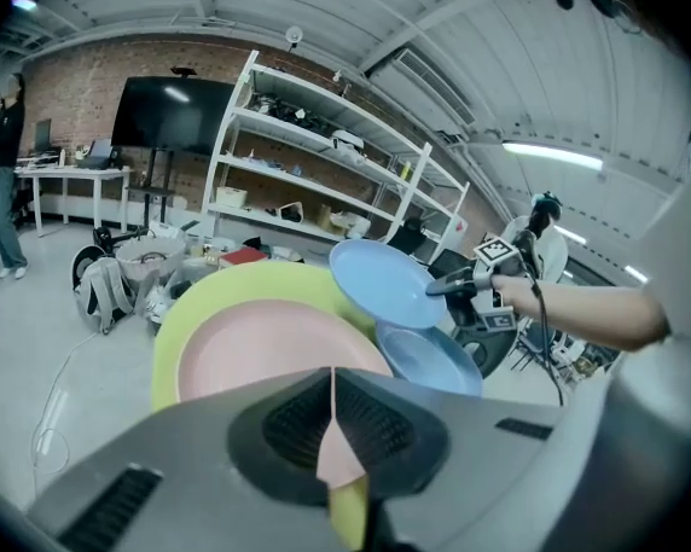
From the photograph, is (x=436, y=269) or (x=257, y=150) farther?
(x=436, y=269)

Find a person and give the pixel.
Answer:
(1, 174)

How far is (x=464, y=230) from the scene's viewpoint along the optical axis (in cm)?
269.8

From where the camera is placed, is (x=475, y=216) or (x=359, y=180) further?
(x=475, y=216)

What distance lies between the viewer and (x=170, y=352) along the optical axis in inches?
5.80

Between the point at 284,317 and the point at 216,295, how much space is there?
0.128m

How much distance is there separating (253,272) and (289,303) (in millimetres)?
166

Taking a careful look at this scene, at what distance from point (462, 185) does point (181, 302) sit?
417.8cm

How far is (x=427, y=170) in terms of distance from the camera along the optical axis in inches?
89.17

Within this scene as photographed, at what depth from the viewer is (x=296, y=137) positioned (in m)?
1.459

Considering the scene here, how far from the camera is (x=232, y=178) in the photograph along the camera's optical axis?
170.1 cm

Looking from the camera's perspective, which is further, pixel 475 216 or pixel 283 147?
pixel 475 216

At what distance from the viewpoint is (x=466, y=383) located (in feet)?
0.964

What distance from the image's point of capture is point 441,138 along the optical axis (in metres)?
2.237

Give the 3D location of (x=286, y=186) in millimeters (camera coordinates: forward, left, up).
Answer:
(2000, 692, 1080)

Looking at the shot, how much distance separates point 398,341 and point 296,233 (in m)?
2.188

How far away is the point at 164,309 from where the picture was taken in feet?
2.289

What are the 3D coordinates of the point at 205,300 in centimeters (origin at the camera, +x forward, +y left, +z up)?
(24.8, 22.6, -3.9)
